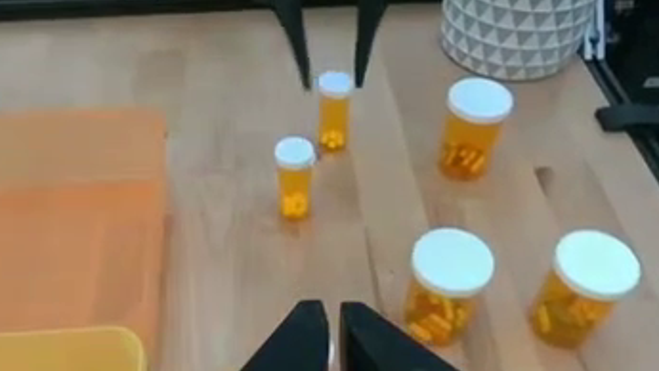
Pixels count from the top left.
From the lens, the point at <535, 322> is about 0.394 meters away.
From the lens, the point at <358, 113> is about 0.538 meters away.
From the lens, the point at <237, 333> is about 0.384 meters away.
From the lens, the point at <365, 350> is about 0.084 meters away.
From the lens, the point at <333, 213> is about 0.458 meters away.
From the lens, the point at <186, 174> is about 0.480 meters away.
